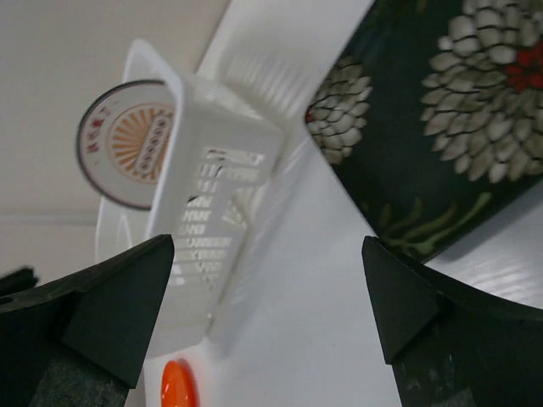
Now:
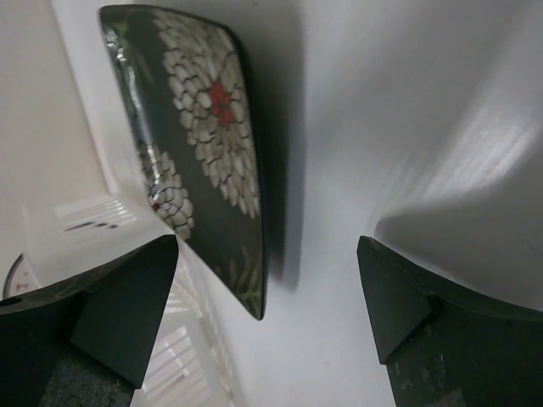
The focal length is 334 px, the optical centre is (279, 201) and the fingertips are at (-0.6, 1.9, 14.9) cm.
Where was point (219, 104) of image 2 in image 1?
[527, 66]
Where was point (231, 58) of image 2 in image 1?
out of view
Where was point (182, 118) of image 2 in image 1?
[438, 58]
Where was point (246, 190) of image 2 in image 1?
[488, 153]
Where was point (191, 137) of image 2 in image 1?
[433, 80]
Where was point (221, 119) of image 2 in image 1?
[514, 80]
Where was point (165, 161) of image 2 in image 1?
[358, 85]
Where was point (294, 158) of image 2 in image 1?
out of view
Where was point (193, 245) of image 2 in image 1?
[339, 171]
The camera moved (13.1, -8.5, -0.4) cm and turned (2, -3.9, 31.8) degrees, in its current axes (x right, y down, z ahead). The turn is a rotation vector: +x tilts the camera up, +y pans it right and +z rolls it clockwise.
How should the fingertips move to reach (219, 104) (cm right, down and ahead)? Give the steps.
In image 1: (527, 66)
Lens distortion: small
With the camera's turn undone = (527, 66) rotated by (-2, 3.9, -31.8) degrees = (447, -45)
Shift in x = 447 - 219 = 228 px
Pixels from centre = 447 - 279 = 168 px
Depth = (focal length * move right - pixels from centre * move ahead) / shift = (334 * 13.1 - 168 * (-0.4)) / 228 = (4375.4 - (-67.2)) / 228 = 4442.6 / 228 = 19.5 cm
Right of the camera = (x - centre x) * depth / focal length = (219 - 279) * 19.5 / 334 = -3.5 cm
Down from the camera = (y - centre y) * depth / focal length = (104 - 201) * 19.5 / 334 = -5.7 cm
Offset = (right, down, depth) - fingertips = (-3.5, -5.7, 19.5) - (-0.6, 1.9, 14.9) = (-2.9, -7.6, 4.6) cm
Would closing now pinch that exact spot? no
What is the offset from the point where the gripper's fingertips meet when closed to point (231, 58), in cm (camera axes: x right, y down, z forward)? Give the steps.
In image 1: out of view, so can't triangulate
Estimated depth ~ 15.8 cm
Right of the camera = (x - centre x) * depth / focal length = (231 - 279) * 15.8 / 334 = -2.3 cm
Down from the camera = (y - centre y) * depth / focal length = (58 - 201) * 15.8 / 334 = -6.8 cm
Offset = (right, down, depth) - fingertips = (-2.3, -6.8, 15.8) - (-0.6, 1.9, 14.9) = (-1.7, -8.7, 0.9) cm
Would closing now pinch that exact spot? no
